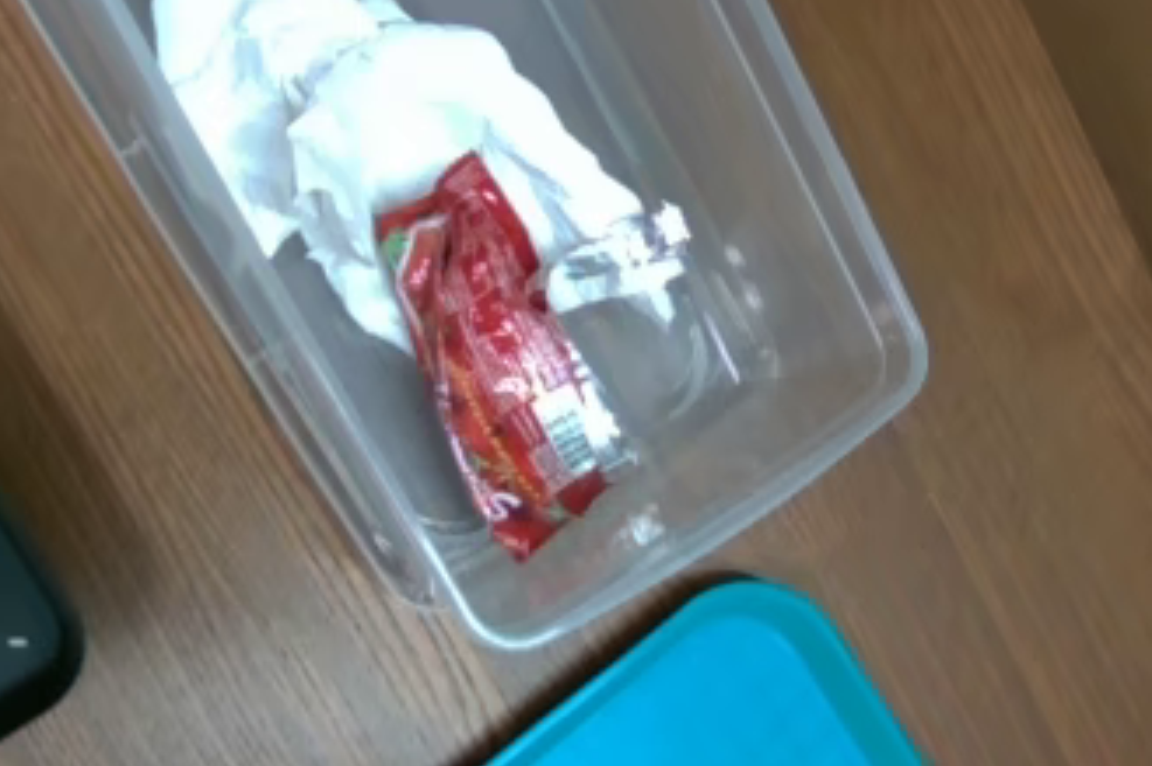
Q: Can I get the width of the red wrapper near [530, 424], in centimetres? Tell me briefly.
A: Approximately 4.6 cm.
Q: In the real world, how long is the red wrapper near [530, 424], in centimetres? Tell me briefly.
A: 12.3 cm end to end.
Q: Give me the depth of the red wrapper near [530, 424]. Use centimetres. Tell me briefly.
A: 39.7 cm, roughly.
